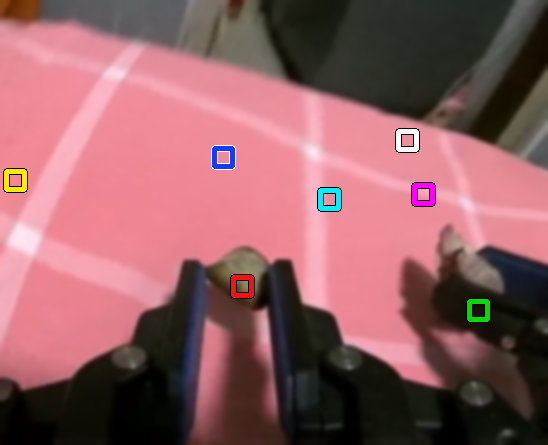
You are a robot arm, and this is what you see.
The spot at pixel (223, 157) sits 18.7 centimeters from the camera.
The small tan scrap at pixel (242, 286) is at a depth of 12.4 centimeters.
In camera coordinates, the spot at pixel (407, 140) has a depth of 27.0 centimeters.
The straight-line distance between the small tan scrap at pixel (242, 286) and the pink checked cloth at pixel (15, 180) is 8.4 centimeters.
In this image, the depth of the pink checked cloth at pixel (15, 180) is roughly 12.8 centimeters.
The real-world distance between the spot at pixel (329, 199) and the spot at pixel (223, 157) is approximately 5.4 centimeters.
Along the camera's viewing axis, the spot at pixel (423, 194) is 23.8 centimeters out.
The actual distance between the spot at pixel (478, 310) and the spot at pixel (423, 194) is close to 10.4 centimeters.
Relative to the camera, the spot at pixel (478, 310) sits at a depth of 14.6 centimeters.
